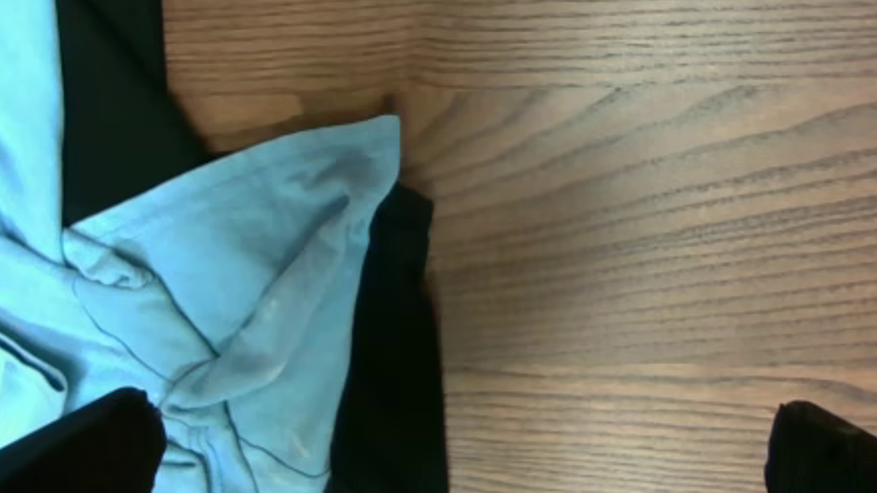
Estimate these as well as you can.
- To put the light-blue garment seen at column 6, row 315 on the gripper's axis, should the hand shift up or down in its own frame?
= down
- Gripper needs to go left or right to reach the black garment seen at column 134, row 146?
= left
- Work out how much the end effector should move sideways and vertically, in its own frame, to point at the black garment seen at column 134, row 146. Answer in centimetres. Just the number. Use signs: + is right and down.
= -13.7, 2.7
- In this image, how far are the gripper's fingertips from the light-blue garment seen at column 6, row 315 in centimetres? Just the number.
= 27.5
